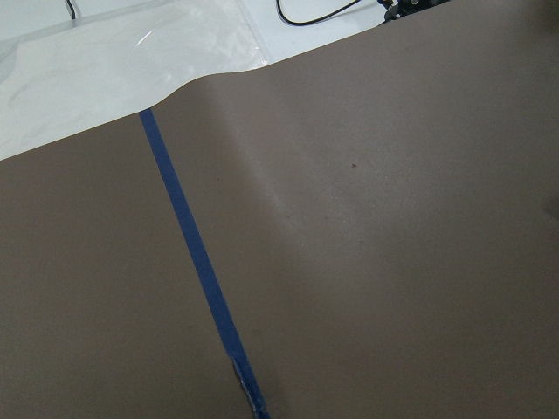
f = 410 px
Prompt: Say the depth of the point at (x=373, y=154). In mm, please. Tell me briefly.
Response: Roughly 289 mm.

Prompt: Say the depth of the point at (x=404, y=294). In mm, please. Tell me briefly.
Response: Roughly 242 mm.

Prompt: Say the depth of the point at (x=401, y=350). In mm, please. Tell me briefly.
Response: Roughly 228 mm.

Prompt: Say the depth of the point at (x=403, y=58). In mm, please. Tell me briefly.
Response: Roughly 331 mm.

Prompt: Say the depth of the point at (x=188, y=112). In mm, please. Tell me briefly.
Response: Roughly 312 mm.

